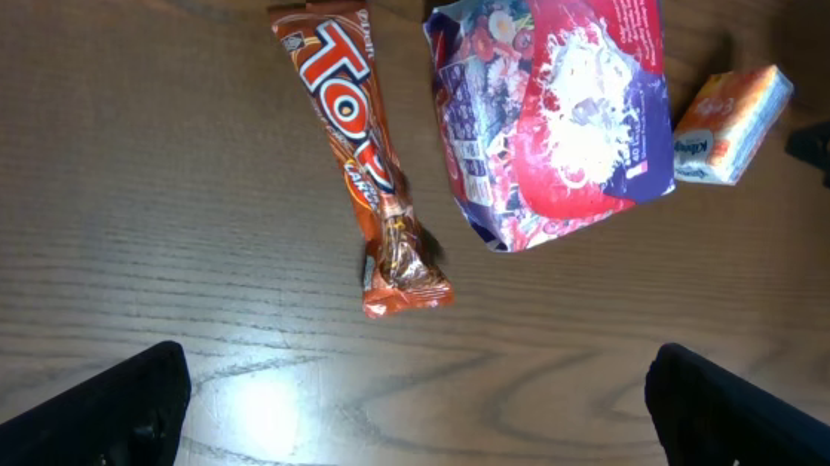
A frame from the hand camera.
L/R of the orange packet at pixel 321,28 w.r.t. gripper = left
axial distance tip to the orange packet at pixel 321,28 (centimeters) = 17.6
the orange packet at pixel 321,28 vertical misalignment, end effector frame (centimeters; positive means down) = -4.4
